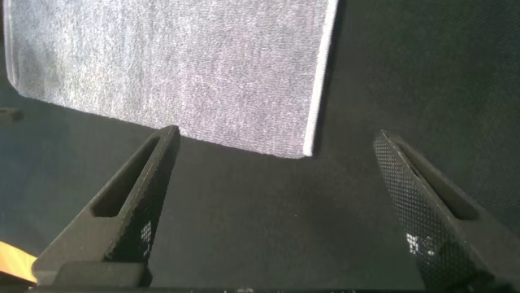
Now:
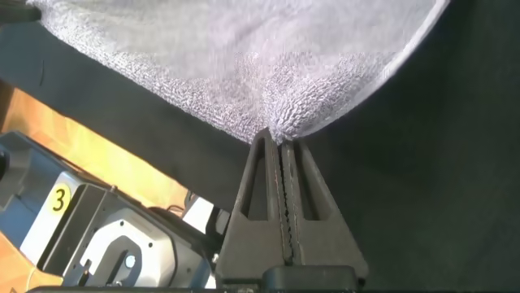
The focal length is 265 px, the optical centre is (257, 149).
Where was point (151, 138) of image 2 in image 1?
[46, 243]
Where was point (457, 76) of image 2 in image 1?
[343, 171]
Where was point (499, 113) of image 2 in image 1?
[392, 215]
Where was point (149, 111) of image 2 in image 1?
[33, 213]
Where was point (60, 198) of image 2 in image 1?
out of view
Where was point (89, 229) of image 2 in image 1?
out of view
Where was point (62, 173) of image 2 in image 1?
out of view
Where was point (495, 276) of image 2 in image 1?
out of view
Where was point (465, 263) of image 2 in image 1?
out of view
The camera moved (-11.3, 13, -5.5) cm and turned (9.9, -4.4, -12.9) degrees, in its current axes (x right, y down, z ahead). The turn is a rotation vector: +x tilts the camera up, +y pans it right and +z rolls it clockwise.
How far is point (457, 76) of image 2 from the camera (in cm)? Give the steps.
Same point in image 1: (343, 171)
Lens distortion: small
Corrected for the turn = (343, 171) rotated by (-9.9, 4.4, 12.9) degrees = (357, 242)
Disparity in y = 242 - 76 = 166 px
Pixels from centre = 242 - 149 = 93 px
Depth = (focal length * move down - pixels from centre * move ahead) / disparity = (265 * 13 - 93 * (-5.5)) / 166 = (3445 - (-511.5)) / 166 = 3956.5 / 166 = 23.8 cm
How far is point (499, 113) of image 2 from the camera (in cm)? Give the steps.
Same point in image 1: (392, 215)
Lens distortion: small
Corrected for the turn = (392, 215) rotated by (-9.9, 4.4, 12.9) degrees = (404, 305)
Disparity in y = 305 - 113 = 192 px
Pixels from centre = 305 - 149 = 156 px
Depth = (focal length * move down - pixels from centre * move ahead) / disparity = (265 * 13 - 156 * (-5.5)) / 192 = (3445 - (-858)) / 192 = 4303 / 192 = 22.4 cm
